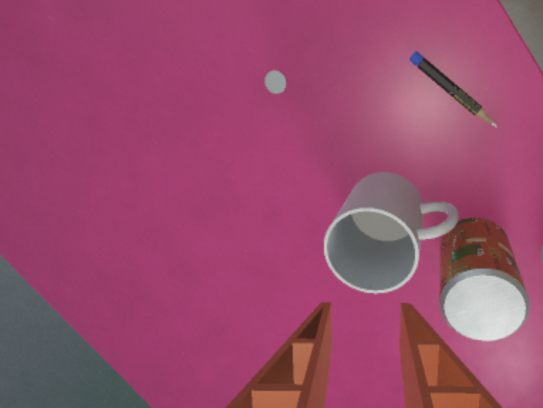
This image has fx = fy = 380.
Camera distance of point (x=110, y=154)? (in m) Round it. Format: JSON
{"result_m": 0.54}
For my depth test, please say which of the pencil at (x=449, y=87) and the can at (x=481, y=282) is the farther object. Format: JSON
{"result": "pencil"}
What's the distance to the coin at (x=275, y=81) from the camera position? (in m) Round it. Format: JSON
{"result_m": 0.41}
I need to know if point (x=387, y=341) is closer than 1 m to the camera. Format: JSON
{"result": true}
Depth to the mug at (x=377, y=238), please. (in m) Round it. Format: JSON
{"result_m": 0.42}
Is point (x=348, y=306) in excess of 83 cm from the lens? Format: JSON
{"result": false}
